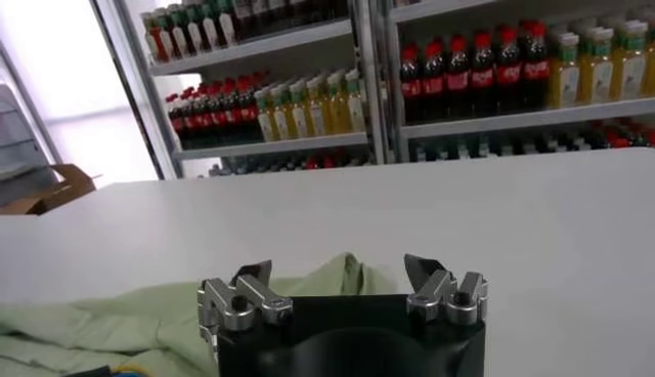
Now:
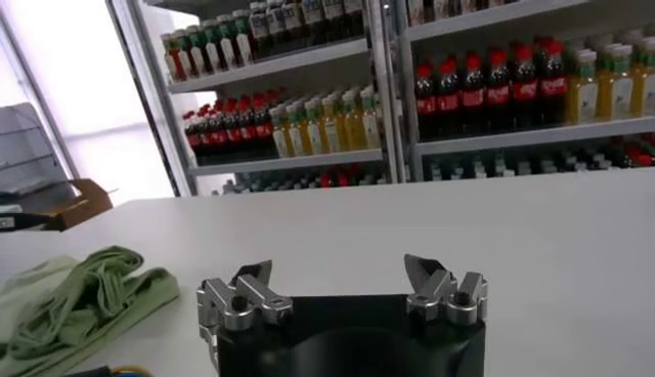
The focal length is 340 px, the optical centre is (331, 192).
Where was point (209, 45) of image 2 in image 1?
[191, 25]
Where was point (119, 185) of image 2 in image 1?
[103, 171]
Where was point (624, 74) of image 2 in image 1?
[605, 58]
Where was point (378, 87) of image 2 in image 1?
[363, 70]
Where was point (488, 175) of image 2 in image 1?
[472, 157]
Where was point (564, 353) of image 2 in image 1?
[525, 326]
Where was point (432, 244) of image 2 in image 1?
[409, 225]
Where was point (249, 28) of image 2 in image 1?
[232, 7]
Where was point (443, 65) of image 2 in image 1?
[429, 47]
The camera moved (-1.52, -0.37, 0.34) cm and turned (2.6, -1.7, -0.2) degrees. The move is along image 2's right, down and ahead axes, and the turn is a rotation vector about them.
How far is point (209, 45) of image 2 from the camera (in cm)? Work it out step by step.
Match in image 1: (191, 25)
Lens distortion: small
Without the rotation = (191, 25) rotated by (-2.6, 1.7, 0.2) degrees = (206, 45)
Disparity in x = 206 - 209 = -3 px, too small to triangulate
Depth by eye ≈ 129.6 cm
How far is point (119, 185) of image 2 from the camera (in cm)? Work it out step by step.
Match in image 1: (103, 171)
Lens distortion: small
Without the rotation = (103, 171) rotated by (-2.6, 1.7, 0.2) degrees = (118, 186)
Disparity in x = 118 - 119 = -1 px, too small to triangulate
Depth by eye ≈ 271.4 cm
